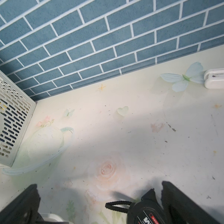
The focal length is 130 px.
[INFO] the black tape measure at [146, 213] depth (from camera): 19.6 centimeters.
[INFO] camera range to the surface at [65, 55]: 42.8 centimeters.
[INFO] depth at the surface at [218, 72]: 32.6 centimeters.
[INFO] Euclidean the black tape measure at [146, 213]–the surface at [54, 84]: 50.9 centimeters.
[INFO] distance the surface at [99, 128] to the surface at [204, 77]: 29.1 centimeters.
